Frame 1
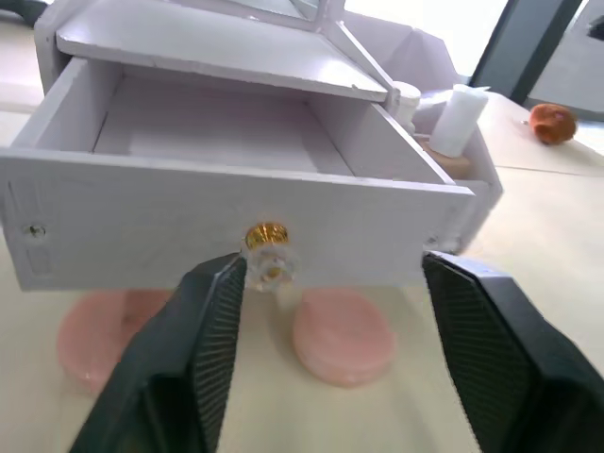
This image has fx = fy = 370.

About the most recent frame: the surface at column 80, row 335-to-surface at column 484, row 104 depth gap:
0.085 m
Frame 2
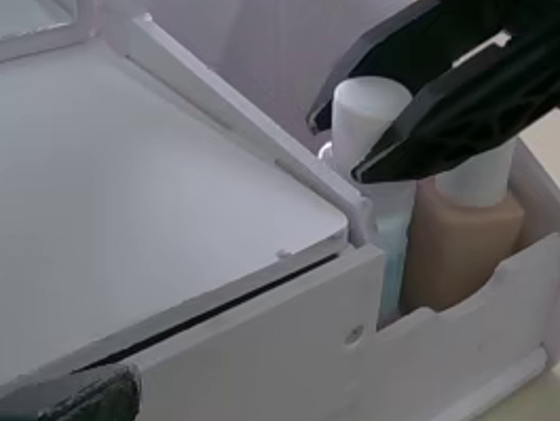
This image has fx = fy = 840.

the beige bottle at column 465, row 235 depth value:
0.279 m
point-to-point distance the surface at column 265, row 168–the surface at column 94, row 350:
0.072 m
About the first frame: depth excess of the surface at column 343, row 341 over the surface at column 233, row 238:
0.094 m
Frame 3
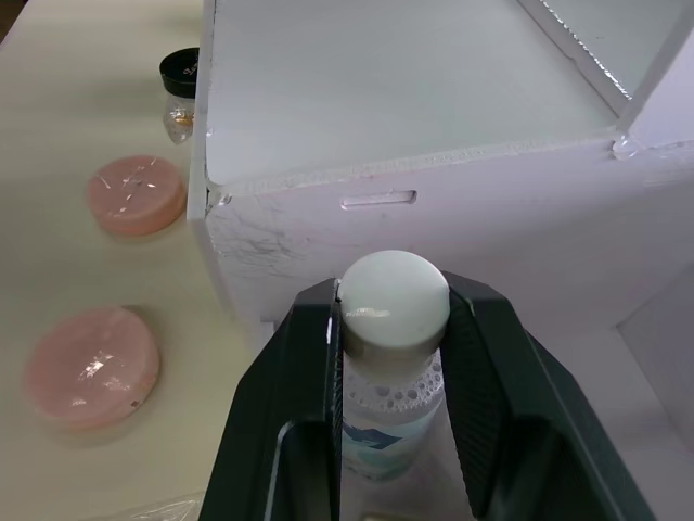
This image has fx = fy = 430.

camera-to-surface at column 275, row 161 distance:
0.111 m
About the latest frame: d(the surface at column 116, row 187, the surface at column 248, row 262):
0.177 m
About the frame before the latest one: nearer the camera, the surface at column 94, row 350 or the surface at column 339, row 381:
the surface at column 94, row 350
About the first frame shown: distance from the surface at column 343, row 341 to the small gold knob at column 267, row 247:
0.116 m
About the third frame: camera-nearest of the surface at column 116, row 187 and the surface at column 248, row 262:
the surface at column 248, row 262
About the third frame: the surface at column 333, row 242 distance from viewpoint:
0.117 m
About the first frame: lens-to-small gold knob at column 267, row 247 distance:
0.108 m
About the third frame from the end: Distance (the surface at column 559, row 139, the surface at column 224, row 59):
0.648 m
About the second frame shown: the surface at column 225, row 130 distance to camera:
0.229 m
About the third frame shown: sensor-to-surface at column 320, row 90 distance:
0.132 m
